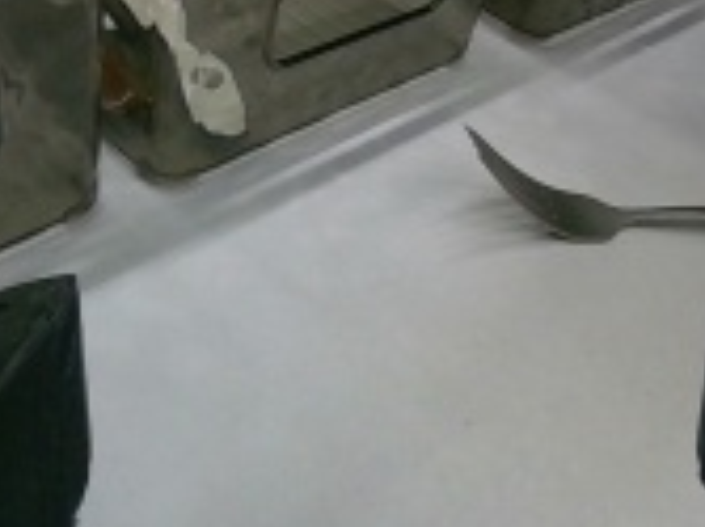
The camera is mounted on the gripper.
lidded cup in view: Nope.
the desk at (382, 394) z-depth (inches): 9.0
